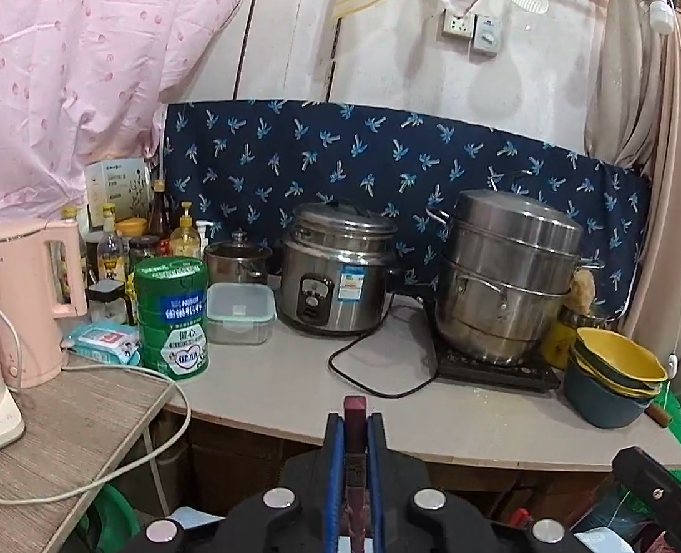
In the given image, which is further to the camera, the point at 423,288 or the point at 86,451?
the point at 423,288

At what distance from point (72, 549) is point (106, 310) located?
47.4 centimetres

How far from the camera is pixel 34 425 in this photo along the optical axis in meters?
0.375

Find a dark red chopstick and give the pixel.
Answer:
[355, 517]

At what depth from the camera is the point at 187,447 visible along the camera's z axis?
28.70 inches

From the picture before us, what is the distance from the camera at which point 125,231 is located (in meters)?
0.873

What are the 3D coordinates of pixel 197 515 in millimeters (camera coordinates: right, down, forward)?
(-191, 302, 401)

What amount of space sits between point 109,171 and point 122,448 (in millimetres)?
734

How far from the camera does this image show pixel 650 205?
0.844 metres

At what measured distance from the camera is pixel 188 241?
899 mm

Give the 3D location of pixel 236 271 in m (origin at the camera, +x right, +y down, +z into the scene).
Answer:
(-0.260, -0.015, 0.943)

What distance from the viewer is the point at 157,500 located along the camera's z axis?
1.945ft

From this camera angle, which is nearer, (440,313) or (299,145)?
(440,313)

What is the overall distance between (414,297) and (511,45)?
0.853m

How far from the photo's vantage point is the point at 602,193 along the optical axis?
2.907 feet

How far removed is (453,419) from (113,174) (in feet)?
3.195

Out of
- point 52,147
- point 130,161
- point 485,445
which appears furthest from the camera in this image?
point 130,161

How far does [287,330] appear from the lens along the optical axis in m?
0.828
